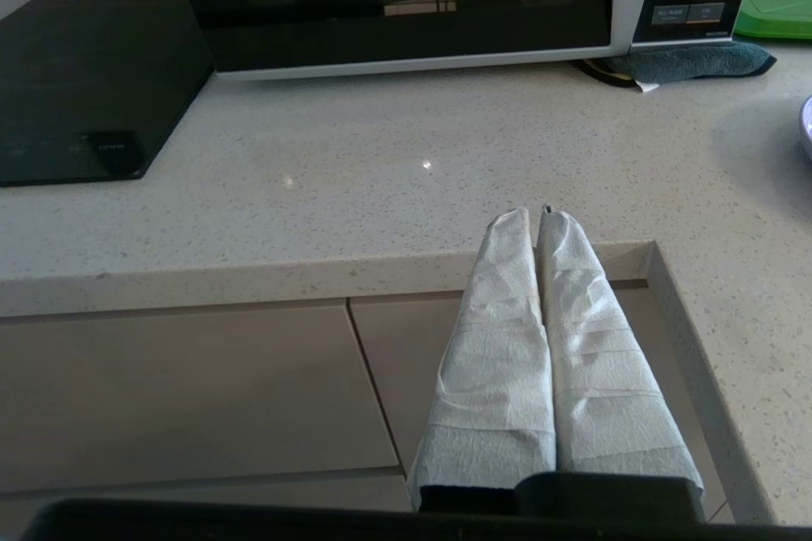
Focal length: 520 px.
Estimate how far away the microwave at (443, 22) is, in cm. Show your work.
True span ≈ 47.2 cm
Endpoints: (198, 22), (734, 22)
Span in pixels = 734 − 198 = 536 px
Depth = focal length × true span / span in pixels = 520 × 47.2 / 536 = 45.8 cm
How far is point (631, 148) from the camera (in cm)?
41.3
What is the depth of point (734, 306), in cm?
29.9
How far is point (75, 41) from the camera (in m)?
0.59
